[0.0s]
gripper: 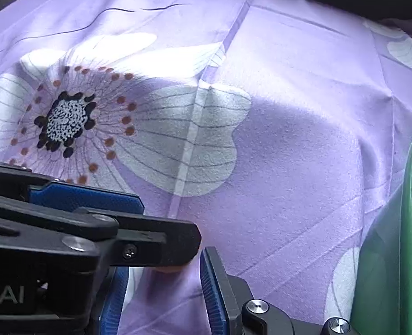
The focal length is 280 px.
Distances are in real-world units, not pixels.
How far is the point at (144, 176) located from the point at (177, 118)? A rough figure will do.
4 centimetres.

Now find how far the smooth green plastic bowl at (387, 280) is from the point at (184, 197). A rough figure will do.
11 centimetres.

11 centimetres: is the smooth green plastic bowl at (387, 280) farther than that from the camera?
No.

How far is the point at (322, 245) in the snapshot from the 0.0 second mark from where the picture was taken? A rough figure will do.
11 centimetres.

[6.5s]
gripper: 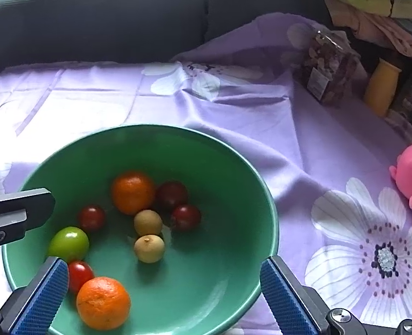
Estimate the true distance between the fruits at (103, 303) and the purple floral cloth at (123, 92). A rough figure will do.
35 centimetres.

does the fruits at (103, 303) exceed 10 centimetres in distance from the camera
Yes.

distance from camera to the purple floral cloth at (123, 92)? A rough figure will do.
43 centimetres.

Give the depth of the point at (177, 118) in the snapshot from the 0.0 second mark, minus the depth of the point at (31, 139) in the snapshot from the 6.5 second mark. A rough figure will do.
-17 centimetres.

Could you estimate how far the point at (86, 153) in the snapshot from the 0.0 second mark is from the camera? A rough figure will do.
16 centimetres.

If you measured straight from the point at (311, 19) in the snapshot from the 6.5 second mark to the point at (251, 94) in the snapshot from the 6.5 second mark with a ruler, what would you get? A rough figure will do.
23 centimetres.

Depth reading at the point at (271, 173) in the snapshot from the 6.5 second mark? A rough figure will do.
31 centimetres.

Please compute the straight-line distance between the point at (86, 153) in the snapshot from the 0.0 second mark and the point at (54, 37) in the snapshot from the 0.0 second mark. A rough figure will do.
20 centimetres.

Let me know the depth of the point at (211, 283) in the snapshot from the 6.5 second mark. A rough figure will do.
22 centimetres.

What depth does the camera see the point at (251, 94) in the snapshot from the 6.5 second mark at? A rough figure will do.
43 centimetres.

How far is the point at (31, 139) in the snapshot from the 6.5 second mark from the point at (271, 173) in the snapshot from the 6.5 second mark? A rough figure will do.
32 centimetres.

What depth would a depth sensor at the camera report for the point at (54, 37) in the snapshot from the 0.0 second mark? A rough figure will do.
27 centimetres.

